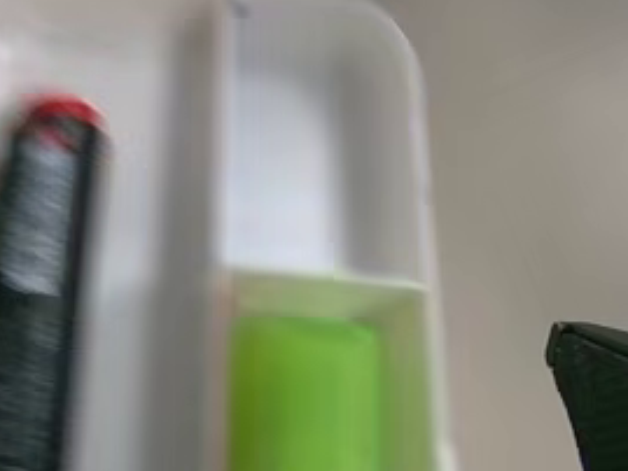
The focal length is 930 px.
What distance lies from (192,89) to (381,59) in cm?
4.0

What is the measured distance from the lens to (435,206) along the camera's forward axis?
0.597ft

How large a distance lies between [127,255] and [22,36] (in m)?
0.050

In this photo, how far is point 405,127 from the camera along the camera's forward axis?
0.188 metres

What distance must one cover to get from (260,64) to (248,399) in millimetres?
69

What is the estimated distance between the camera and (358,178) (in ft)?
0.588

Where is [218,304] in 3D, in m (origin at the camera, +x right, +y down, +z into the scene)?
(-0.017, 0.012, 0.160)

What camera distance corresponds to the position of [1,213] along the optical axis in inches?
5.86

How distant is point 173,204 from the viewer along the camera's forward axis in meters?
0.168

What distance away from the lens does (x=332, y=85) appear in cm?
18.7

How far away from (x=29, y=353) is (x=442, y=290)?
0.252 ft

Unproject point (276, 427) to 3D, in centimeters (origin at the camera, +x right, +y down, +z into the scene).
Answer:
(-0.6, 3.2, 15.1)

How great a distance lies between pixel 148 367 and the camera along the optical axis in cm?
15.5

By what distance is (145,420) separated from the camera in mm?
152

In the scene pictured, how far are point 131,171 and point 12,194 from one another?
0.025 metres

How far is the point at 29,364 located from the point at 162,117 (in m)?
0.057

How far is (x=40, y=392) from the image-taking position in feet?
0.456

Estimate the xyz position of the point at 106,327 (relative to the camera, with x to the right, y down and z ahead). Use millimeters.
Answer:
(-36, 16, 156)
